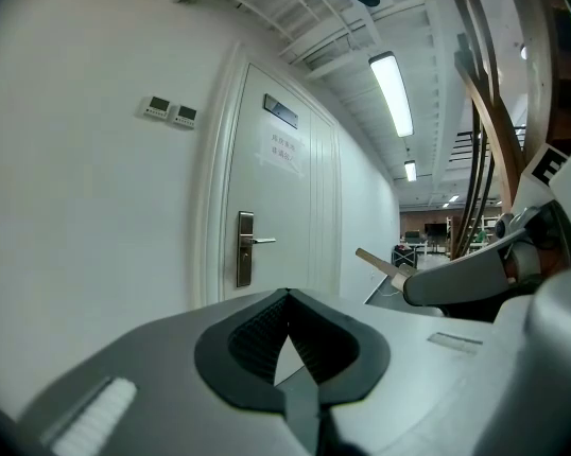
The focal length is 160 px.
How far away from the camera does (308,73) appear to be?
3.254 feet

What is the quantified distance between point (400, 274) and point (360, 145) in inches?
85.28

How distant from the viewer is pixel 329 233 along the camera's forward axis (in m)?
1.18

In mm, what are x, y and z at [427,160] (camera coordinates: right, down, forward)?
(2858, -1296, 2415)

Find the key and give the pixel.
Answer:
(377, 263)

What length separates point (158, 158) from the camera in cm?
41.9

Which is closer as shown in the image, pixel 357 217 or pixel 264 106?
pixel 264 106

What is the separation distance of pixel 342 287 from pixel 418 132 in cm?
242.4

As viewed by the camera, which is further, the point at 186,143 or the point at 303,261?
the point at 303,261

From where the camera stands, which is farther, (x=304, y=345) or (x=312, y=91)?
(x=312, y=91)

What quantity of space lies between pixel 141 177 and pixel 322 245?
104.5 centimetres

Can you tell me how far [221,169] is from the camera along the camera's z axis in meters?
0.58

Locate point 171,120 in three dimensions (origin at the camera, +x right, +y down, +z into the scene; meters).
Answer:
(-0.405, -0.368, 0.421)

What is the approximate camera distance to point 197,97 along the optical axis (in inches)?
18.49

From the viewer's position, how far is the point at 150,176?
1.335ft

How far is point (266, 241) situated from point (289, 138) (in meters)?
0.61

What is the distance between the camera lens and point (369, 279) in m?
2.06

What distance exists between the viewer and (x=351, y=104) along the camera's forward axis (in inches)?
57.51
